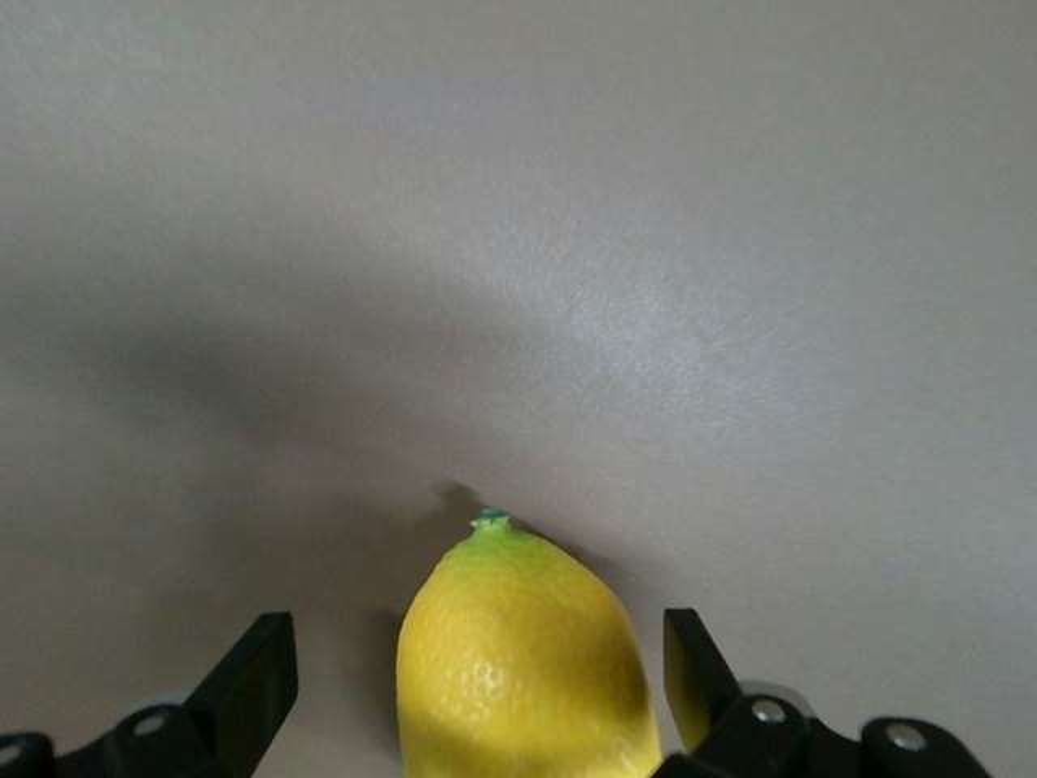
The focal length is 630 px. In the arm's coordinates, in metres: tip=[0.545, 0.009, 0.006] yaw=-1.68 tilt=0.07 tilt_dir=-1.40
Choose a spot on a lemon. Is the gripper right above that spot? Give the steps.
Lemon: at (520, 679)
Spot straight below the gripper: (481, 619)
Gap right in the image ≈ 0.008 m
Gap up in the image ≈ 0.006 m (as if seen from straight overhead; perspective puts the point's pixel below the landing spot)
Image right, in the arm's axes = (cos(yaw), sin(yaw)) = (cos(-1.68), sin(-1.68)) = (-0.109, -0.994)
Image up, in the arm's axes = (-sin(yaw), cos(yaw)) = (0.994, -0.109)
Move = gap right × image right + gap up × image up = 0.008 × (-0.109, -0.994) + 0.006 × (0.994, -0.109) = (0.005, -0.009) m
Target = tip + move = (0.545, 0.009) + (0.005, -0.009) = (0.550, 0.000) m
Distance to move = √(0.005² + (-0.009)²) = 0.010 m
Lined up (within 0.02 m)? 0.010 < 0.02, so yes
